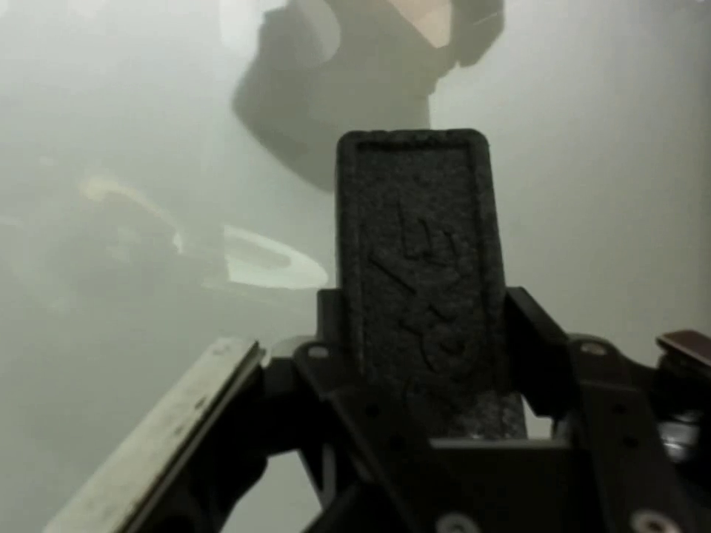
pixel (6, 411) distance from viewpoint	0.29 meters
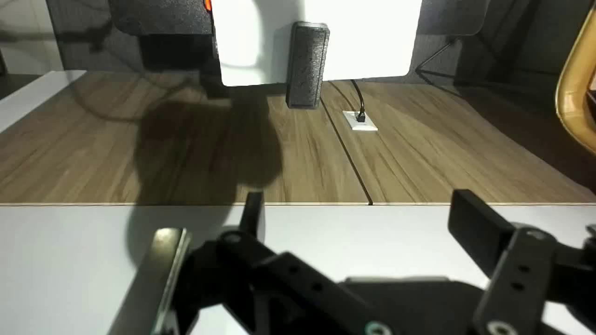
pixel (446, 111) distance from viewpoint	1.19 meters
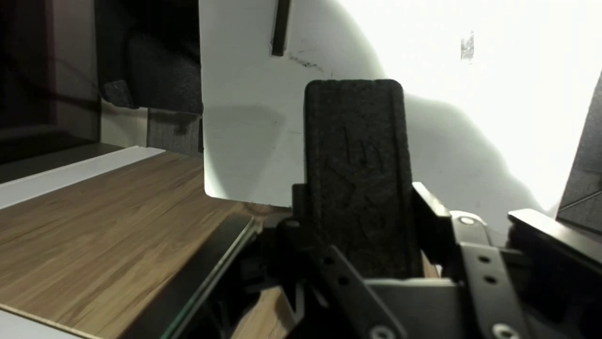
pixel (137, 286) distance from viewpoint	0.63 meters
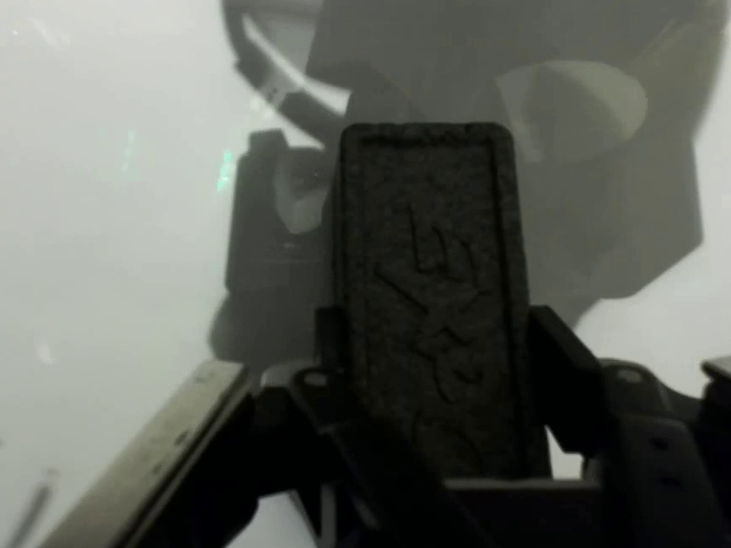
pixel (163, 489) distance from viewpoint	0.09 meters
